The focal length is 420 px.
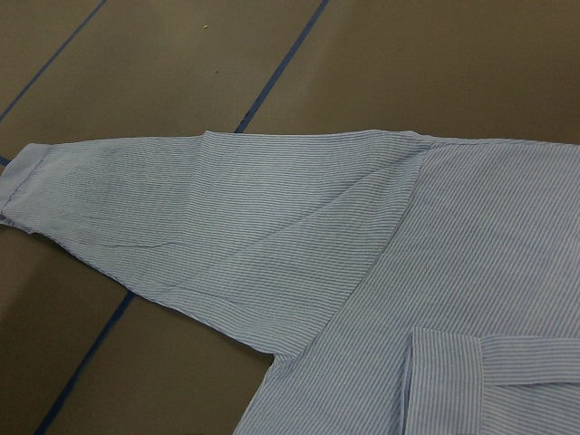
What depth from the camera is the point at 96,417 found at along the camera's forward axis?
1.131 ft

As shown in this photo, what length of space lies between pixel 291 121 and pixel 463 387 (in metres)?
0.28

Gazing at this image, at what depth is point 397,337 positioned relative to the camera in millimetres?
297

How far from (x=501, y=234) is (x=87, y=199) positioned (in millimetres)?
416

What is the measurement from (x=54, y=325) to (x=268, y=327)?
0.22 metres

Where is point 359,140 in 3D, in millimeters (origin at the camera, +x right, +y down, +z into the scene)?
(63, -70, 387)

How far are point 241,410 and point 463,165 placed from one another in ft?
0.85

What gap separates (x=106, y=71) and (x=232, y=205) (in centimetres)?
33.3

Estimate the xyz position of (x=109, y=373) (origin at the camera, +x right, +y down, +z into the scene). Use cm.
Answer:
(-15.6, 13.6, 36.0)

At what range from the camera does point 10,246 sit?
1.570 ft

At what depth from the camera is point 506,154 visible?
1.099 ft

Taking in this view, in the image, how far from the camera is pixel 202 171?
17.00 inches

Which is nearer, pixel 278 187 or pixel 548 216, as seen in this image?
pixel 548 216

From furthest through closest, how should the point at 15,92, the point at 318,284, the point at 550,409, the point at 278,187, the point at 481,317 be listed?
the point at 15,92 > the point at 278,187 > the point at 318,284 > the point at 481,317 > the point at 550,409

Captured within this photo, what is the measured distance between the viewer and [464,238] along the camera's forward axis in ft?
1.03

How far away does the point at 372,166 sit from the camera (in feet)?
1.21

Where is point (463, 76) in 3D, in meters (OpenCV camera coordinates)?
(0.160, -0.129, 0.388)

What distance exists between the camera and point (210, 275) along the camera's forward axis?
37.3 centimetres

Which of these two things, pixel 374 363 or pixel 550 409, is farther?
pixel 374 363

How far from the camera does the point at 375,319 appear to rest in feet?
1.01

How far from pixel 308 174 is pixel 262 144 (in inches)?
2.60

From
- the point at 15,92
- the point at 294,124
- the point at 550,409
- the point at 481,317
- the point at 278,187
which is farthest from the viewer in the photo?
the point at 15,92
